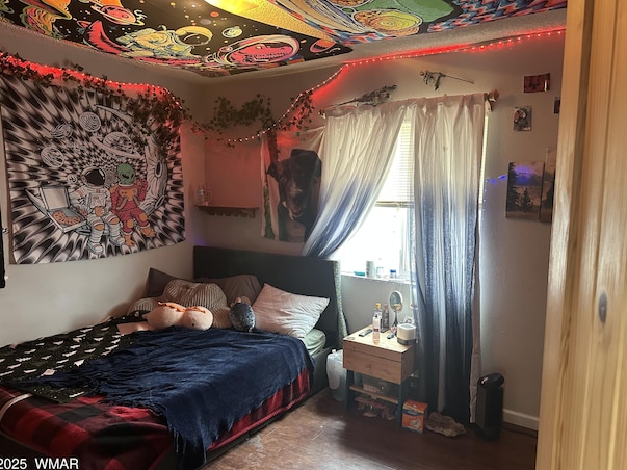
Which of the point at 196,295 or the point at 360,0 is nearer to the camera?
the point at 360,0

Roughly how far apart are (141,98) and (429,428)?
345cm

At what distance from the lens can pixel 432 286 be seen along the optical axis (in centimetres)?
313

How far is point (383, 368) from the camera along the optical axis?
10.0 feet

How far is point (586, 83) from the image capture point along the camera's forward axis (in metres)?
0.63

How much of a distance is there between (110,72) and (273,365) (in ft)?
8.67

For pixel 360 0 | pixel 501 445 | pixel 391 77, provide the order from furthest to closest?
pixel 391 77
pixel 501 445
pixel 360 0

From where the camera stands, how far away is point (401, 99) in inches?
132

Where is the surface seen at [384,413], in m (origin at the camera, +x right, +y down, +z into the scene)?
(0.50, 1.26, 3.19)

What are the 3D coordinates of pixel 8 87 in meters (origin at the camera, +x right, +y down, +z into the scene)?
(-2.06, -1.00, 3.08)

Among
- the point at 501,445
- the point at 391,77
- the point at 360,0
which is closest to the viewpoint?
the point at 360,0

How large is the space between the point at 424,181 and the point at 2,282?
296cm

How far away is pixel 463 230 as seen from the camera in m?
3.01

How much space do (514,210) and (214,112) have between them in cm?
288

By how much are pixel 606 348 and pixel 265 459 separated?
2.50m

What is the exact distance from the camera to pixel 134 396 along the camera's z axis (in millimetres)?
2444

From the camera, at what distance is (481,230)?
3067 millimetres

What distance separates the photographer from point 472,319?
3.02 meters

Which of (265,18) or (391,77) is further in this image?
(391,77)

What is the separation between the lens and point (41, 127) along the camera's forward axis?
3.26 meters

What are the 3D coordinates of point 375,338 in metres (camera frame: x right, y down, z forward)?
(0.44, 0.73, 3.20)

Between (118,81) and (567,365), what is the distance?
3915 mm

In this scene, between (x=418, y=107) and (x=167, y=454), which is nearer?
(x=167, y=454)
